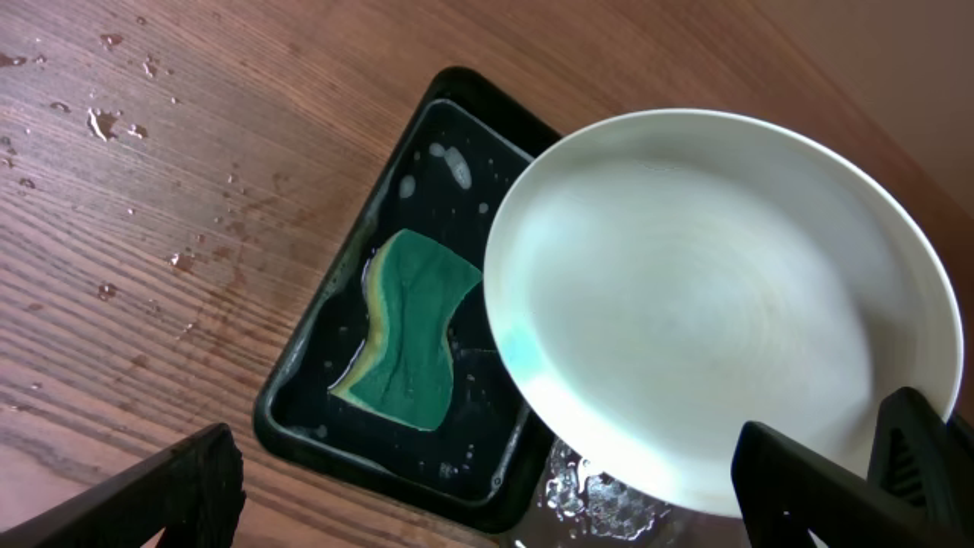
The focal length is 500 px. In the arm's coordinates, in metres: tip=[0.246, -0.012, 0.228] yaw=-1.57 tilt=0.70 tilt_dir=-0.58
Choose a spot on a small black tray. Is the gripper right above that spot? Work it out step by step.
Small black tray: at (461, 471)
Going straight down, the gripper lands at: (325, 366)
Gap right in the picture ~ 0.094 m
Gap up in the picture ~ -0.074 m
Picture right, in the arm's axes = (cos(yaw), sin(yaw)) = (cos(-1.57), sin(-1.57)) = (0.001, -1.000)
Picture up, in the arm's axes = (-sin(yaw), cos(yaw)) = (1.000, 0.001)
Move = gap right * picture right + gap up * picture up = 0.094 * (0.001, -1.000) + (-0.074) * (1.000, 0.001) = (-0.074, -0.094) m
Target = tip + move = (0.246, -0.012) + (-0.074, -0.094) = (0.172, -0.106) m
Distance to move = sqrt((-0.074)**2 + (-0.094)**2) = 0.120 m
Lined up (within 0.02 m)? 0.120 >= 0.02, so no
